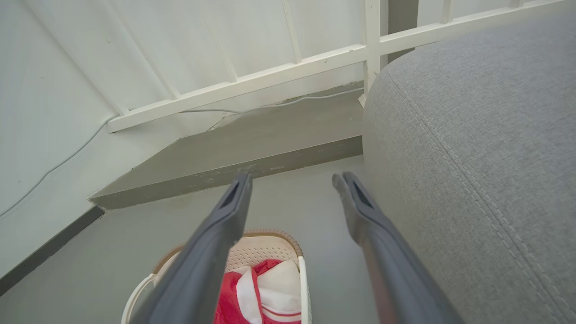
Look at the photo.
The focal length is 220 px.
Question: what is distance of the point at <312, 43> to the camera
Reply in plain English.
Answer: 31.7 inches from the camera.

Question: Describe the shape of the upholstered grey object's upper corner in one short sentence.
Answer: The corner is rounded.

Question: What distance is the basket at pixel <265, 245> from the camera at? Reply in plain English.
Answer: Around 16.1 inches.

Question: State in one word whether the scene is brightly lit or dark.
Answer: Bright

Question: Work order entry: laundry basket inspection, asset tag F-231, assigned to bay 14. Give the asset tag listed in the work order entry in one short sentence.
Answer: The asset tag is F-231.

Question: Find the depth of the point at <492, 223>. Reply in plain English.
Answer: 5.7 inches, roughly.

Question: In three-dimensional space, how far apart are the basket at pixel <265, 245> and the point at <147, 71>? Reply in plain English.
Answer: Looks like 28.5 inches.

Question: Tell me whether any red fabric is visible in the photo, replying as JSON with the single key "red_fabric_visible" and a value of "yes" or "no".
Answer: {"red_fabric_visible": "yes"}

